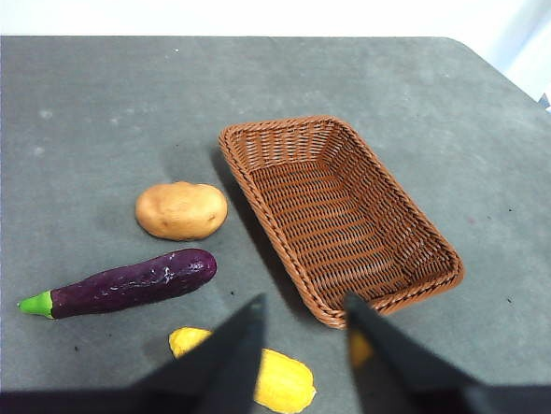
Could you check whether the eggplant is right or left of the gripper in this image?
left

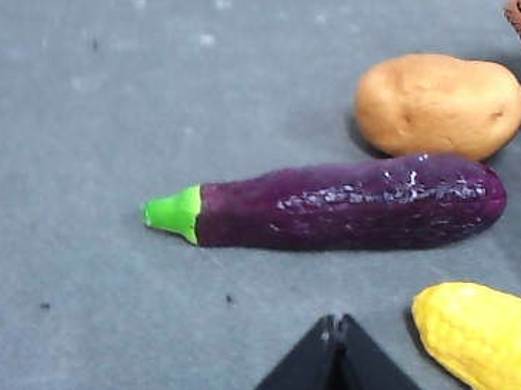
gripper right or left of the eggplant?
left

